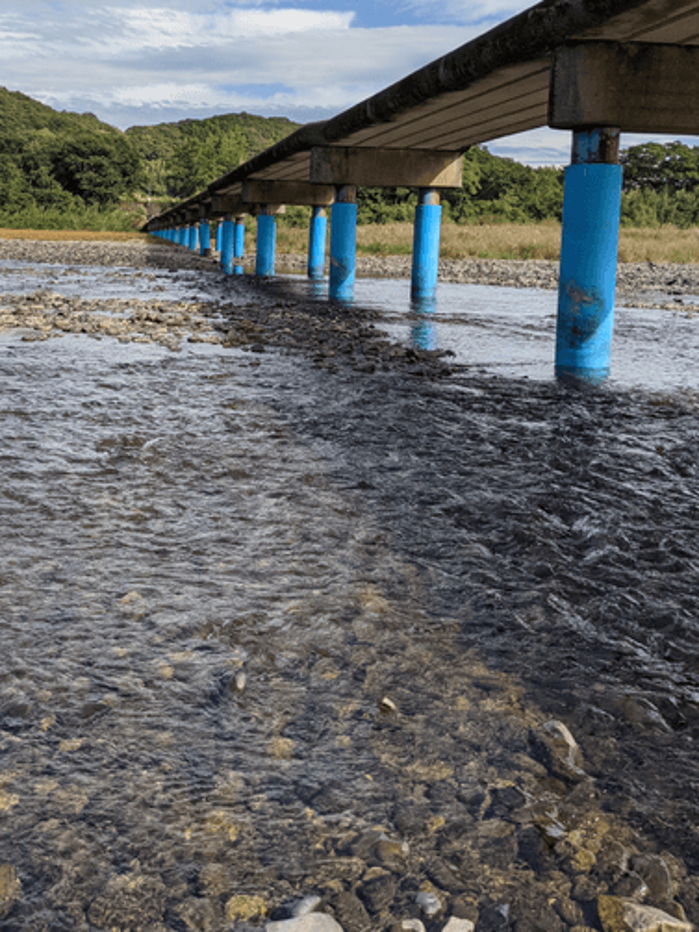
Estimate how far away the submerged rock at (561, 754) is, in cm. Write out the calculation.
Edges: (545, 722), (577, 781)
Real size ≈ 21.8 cm
Size in pixels = √((577 - 545)² + (781 - 722)²) = 67 px
Focal length ≈ 910 px
Depth = focal length · real size / size in pixels = 910 · 21.8 / 67 = 296.1 cm
